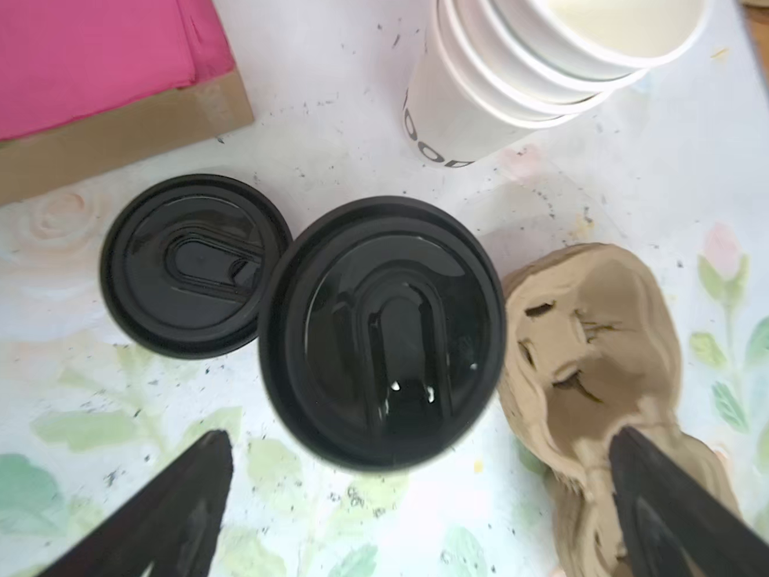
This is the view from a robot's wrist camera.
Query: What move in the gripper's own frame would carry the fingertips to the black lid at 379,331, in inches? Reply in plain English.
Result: Travel 0.6 in to the left, 0.0 in up and 1.6 in forward.
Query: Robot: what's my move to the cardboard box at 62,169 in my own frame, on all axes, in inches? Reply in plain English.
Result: Move 7.1 in to the left, 1.1 in up and 4.9 in forward.
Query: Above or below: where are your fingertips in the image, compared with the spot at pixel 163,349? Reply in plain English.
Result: In the image, the fingertips are below the spot at pixel 163,349.
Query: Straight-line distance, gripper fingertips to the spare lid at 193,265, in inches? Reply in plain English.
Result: 6.0 in in a straight line.
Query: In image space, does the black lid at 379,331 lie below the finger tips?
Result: No.
